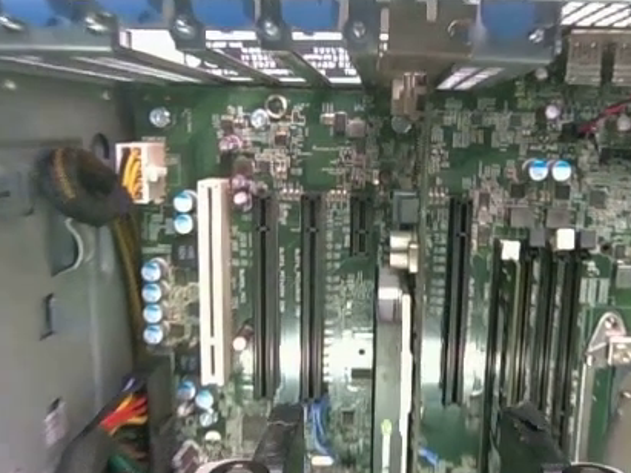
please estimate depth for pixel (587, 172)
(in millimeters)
approx. 239 mm
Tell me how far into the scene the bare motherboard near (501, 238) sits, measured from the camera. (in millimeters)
approx. 247 mm
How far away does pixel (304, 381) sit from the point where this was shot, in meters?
approx. 0.27 m
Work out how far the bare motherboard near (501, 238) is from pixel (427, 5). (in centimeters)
approx. 14 cm
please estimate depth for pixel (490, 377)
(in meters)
approx. 0.26 m
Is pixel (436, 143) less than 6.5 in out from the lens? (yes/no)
no
